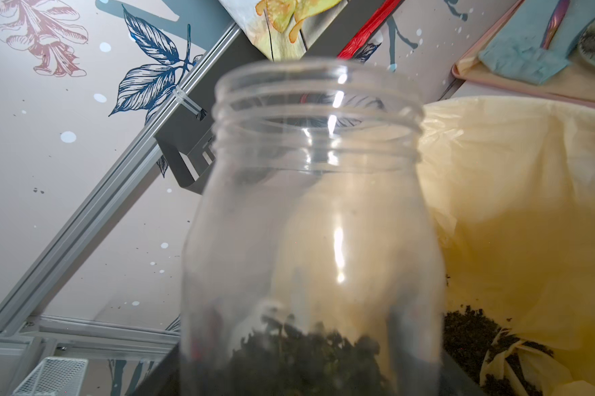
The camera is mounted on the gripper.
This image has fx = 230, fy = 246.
Relative to the jar at <285, 306>, the yellowish plastic bag liner at <521, 169> in camera depth is farther.
Direction to move the gripper sideways, away from the yellowish plastic bag liner at <521, 169>: left.
If the robot picked up the yellowish plastic bag liner at <521, 169>, it would carry it to the jar at <285, 306> by moving it to the left in the frame.
Vertical direction in the photo, the jar at <285, 306> to the yellowish plastic bag liner at <521, 169>: up.
